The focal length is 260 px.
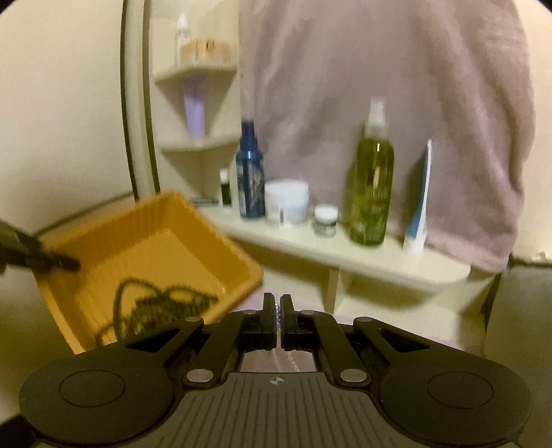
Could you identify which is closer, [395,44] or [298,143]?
[395,44]

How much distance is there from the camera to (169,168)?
1.468ft

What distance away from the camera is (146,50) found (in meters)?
0.464

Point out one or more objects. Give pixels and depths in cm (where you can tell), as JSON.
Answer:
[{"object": "thin silver ball chain", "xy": [277, 314]}, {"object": "beads", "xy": [161, 303], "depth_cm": 31.2}, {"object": "tray", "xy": [144, 234], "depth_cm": 37.8}]

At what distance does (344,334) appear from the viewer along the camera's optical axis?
0.080 m

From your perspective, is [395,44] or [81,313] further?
[81,313]

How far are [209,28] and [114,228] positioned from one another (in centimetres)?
39.2

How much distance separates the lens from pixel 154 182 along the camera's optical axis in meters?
0.588

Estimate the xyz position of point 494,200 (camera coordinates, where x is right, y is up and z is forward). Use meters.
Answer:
(0.262, 0.031, 0.229)

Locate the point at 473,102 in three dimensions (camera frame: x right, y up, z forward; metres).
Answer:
(0.221, 0.141, 0.206)

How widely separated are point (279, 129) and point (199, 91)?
0.156 metres

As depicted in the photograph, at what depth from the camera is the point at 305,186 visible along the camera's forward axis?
360 mm

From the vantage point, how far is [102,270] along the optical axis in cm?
31.2

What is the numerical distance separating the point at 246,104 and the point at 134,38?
40.6 cm

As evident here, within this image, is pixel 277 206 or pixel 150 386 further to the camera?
pixel 277 206

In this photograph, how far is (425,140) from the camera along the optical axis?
262 mm

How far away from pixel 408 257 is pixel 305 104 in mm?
242

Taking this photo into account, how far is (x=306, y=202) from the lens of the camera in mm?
357
